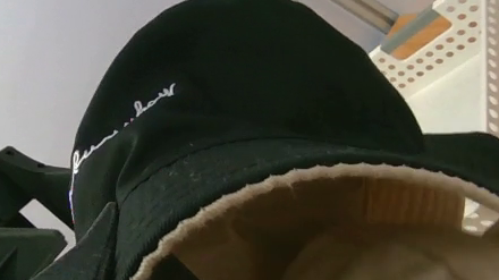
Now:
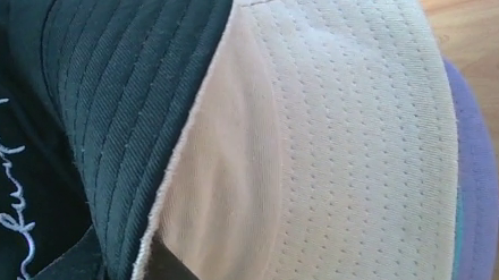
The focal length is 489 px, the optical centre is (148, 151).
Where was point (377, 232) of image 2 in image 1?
out of view
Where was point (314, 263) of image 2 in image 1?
out of view
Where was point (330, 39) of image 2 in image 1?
out of view
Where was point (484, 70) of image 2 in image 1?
out of view
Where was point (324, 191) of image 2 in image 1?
out of view
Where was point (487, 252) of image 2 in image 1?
out of view
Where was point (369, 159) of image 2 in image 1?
out of view
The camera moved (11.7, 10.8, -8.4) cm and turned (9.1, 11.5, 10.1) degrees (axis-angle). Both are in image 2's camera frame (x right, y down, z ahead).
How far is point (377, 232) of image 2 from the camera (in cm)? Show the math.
Match in image 1: out of view, so can't triangulate
Depth by eye ≈ 15.8 cm
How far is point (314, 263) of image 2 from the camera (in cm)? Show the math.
Match in image 1: out of view, so can't triangulate
Depth by eye ≈ 15.9 cm
